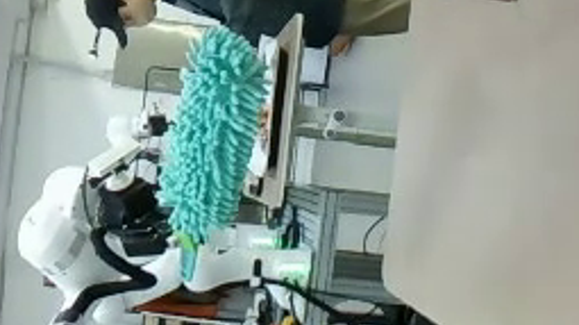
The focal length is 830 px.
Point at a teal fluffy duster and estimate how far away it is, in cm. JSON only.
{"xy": [225, 78], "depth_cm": 85.0}
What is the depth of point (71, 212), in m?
1.095
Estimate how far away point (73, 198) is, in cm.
109.6
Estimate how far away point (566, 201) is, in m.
0.672
